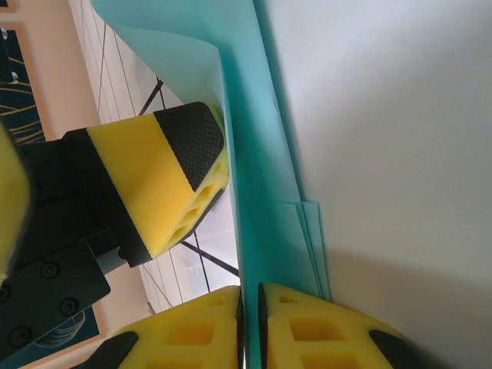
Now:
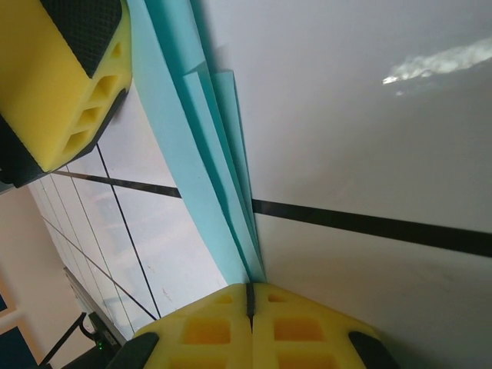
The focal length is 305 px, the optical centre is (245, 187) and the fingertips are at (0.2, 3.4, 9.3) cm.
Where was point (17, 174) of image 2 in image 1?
[131, 257]
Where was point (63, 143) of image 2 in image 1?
[168, 237]
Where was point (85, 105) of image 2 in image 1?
[189, 209]
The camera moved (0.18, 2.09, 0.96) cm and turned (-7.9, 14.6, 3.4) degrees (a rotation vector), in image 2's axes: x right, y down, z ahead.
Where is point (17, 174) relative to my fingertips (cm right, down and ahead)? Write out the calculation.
In image 1: (131, 257)
Lens distortion: small
Without the rotation = (131, 257) rotated by (7.9, -14.6, -3.4) degrees = (39, 230)
Parallax in y = 230 - 174 = 56 px
Pixels from centre = 230 - 187 = 43 px
Depth = (focal length * move down - pixels from centre * move ahead) / parallax = (305 * 2.09 - 43 * 0.96) / 56 = (637.45 - 41.28) / 56 = 596.17 / 56 = 10.6 cm
Right of the camera ~ -8.1 cm
Down from the camera ~ -0.5 cm
From the fingertips = (right, down, depth) - fingertips = (-8.1, -0.5, 10.6) - (0.2, 3.4, 9.3) = (-8.3, -3.9, 1.3) cm
Between the fingers? no
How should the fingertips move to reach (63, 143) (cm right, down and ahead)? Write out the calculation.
In image 1: (168, 237)
Lens distortion: small
Without the rotation = (168, 237) rotated by (7.9, -14.6, -3.4) degrees = (82, 205)
Parallax in y = 205 - 143 = 62 px
Pixels from centre = 205 - 187 = 18 px
Depth = (focal length * move down - pixels from centre * move ahead) / parallax = (305 * 2.09 - 18 * 0.96) / 62 = (637.45 - 17.28) / 62 = 620.17 / 62 = 10.0 cm
Right of the camera = (x - centre x) * depth / focal length = (63 - 245) * 10.0 / 305 = -6.0 cm
Down from the camera = (y - centre y) * depth / focal length = (143 - 187) * 10.0 / 305 = -1.4 cm
From the fingertips = (right, down, depth) - fingertips = (-6.0, -1.4, 10.0) - (0.2, 3.4, 9.3) = (-6.2, -4.8, 0.7) cm
Between the fingers? no
